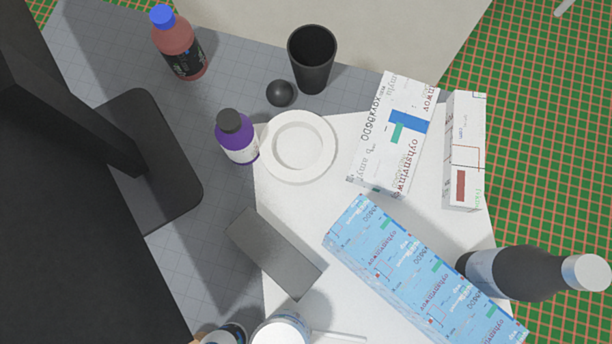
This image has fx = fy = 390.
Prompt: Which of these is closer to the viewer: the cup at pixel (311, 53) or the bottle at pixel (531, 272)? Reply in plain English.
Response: In the depth comparison of the cup at pixel (311, 53) and the bottle at pixel (531, 272), the closer one is the bottle.

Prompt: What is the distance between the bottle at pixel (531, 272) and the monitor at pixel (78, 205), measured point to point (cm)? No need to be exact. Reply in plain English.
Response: The real-world distance between the bottle at pixel (531, 272) and the monitor at pixel (78, 205) is approximately 43 cm.

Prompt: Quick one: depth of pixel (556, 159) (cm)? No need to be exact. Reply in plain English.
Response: The range from the camera to pixel (556, 159) is 126 cm.

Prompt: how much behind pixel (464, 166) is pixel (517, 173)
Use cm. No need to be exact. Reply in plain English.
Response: Taking pixel (464, 166) as the reference, pixel (517, 173) is farther away by 71 cm.

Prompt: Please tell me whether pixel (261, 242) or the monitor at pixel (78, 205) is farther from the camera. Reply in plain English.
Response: From the camera's viewpoint, the farther of pixel (261, 242) and the monitor at pixel (78, 205) is pixel (261, 242).

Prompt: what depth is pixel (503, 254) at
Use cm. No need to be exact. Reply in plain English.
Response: Measured from the camera, pixel (503, 254) is 42 cm away.

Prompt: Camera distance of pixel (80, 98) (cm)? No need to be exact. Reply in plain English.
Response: From the lens, pixel (80, 98) is about 61 cm away.

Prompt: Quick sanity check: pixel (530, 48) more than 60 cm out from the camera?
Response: Yes.

